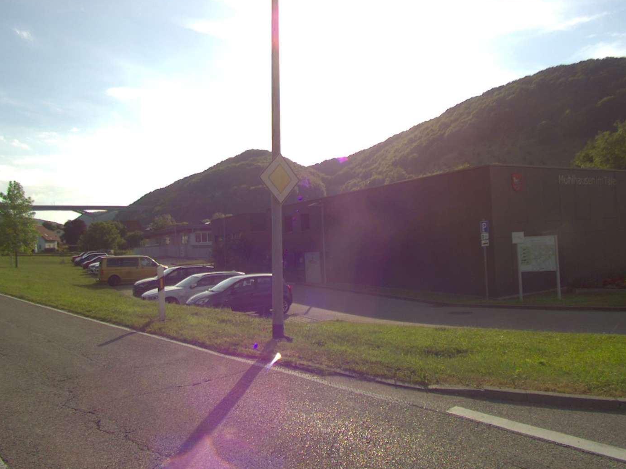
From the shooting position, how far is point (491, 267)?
65.8 feet

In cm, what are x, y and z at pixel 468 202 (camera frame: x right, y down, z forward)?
(699, -138, 2096)

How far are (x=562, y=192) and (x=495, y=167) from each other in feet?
16.0

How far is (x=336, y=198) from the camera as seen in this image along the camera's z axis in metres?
29.4

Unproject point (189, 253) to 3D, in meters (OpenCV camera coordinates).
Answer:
(-18.68, 2.77, 67.35)

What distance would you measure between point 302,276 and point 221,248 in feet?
42.3

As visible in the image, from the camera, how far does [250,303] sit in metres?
16.0

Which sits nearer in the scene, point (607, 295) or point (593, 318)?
point (593, 318)

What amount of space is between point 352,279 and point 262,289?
13.1 meters

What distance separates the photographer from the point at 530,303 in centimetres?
1664

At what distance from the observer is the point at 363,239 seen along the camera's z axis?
2733cm

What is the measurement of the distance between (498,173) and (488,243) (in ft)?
13.6

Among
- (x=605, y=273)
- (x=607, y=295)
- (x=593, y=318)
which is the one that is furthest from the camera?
(x=605, y=273)

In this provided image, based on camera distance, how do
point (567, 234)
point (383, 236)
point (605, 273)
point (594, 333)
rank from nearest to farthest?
point (594, 333), point (605, 273), point (567, 234), point (383, 236)

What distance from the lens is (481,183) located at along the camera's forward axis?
20.3 m

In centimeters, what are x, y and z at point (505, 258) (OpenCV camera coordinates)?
(831, 102, 2023)

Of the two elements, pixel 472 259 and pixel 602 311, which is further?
pixel 472 259

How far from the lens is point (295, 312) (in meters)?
17.3

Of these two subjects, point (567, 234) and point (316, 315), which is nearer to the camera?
point (316, 315)

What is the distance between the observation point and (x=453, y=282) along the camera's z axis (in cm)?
2186

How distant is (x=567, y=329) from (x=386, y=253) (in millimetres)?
14810

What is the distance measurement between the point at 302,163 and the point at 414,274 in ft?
59.3

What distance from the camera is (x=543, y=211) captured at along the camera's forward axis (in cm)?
2178
